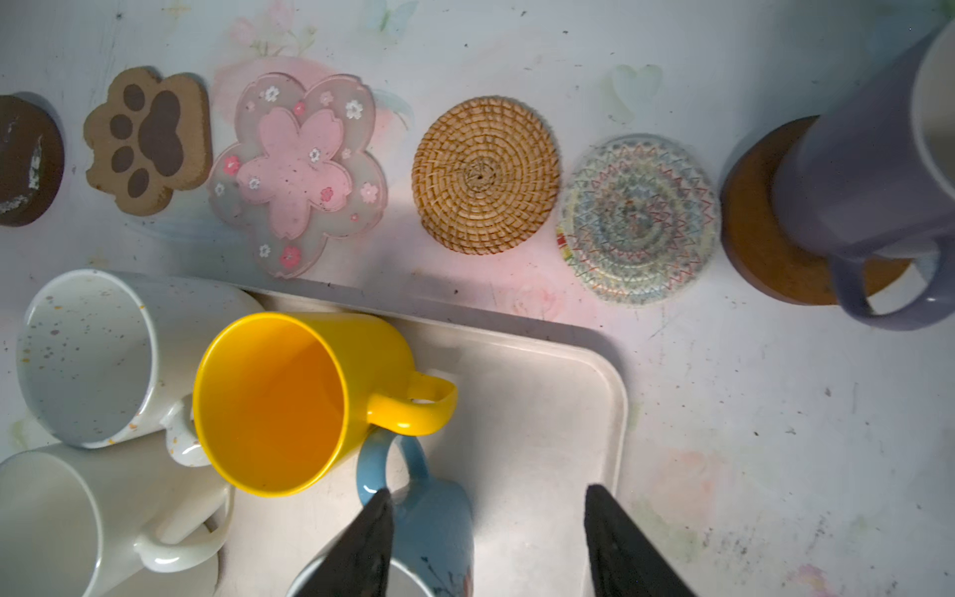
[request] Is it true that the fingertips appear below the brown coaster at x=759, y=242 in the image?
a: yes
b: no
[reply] a: yes
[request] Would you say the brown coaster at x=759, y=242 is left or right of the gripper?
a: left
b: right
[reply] b: right
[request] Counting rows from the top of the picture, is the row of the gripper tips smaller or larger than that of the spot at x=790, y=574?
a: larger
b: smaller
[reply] b: smaller
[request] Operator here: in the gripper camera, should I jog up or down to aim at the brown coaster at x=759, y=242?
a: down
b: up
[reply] b: up
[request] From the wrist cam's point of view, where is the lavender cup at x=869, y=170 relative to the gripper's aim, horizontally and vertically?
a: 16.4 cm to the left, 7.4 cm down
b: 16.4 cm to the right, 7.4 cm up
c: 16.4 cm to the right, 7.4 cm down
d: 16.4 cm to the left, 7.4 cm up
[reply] b: 16.4 cm to the right, 7.4 cm up
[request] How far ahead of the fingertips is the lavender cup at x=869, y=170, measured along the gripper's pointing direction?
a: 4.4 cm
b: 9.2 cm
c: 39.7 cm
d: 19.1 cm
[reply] b: 9.2 cm
